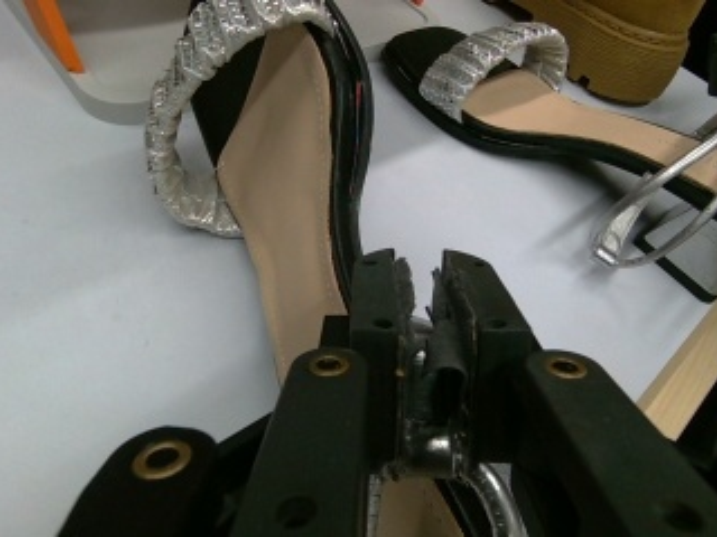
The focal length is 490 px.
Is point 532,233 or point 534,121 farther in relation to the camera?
point 534,121

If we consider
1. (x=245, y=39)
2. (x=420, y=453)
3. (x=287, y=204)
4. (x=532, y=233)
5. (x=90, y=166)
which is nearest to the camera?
(x=420, y=453)

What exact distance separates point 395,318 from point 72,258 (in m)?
0.156

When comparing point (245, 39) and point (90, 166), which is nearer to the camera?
point (245, 39)

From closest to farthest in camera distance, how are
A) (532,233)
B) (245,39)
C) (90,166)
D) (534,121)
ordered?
(245,39) → (90,166) → (532,233) → (534,121)

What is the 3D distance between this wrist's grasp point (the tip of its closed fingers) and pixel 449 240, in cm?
12.6

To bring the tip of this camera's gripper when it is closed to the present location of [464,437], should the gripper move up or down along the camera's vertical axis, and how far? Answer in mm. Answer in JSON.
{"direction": "down", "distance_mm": 21}

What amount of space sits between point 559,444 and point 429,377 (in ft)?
0.089

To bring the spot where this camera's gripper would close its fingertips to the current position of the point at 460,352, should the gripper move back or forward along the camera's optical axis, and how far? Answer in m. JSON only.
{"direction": "back", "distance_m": 0.028}

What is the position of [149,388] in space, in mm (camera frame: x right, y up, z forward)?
(-70, -40, 165)

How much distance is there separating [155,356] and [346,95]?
110 mm

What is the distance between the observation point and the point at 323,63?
5.72 inches

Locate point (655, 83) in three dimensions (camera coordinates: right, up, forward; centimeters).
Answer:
(21.1, 13.1, 33.4)

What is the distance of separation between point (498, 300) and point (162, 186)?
0.145 metres

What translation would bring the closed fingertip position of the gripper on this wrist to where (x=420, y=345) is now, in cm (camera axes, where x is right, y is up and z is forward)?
(-0.3, -0.7, -2.3)

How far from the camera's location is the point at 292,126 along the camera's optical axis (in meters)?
0.169

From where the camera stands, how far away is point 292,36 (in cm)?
16.0

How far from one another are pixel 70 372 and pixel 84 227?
63mm

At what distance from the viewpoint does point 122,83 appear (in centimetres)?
23.9

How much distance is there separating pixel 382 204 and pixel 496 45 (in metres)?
0.116

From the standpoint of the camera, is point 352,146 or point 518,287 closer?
point 352,146

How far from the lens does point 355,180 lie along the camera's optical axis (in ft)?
0.471

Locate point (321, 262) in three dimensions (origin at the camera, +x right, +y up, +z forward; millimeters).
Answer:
(-11, 2, 152)

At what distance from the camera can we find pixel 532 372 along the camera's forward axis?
70 millimetres

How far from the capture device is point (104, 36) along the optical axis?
0.258 meters

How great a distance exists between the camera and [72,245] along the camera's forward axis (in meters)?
0.192

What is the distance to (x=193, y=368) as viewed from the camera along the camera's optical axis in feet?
0.565
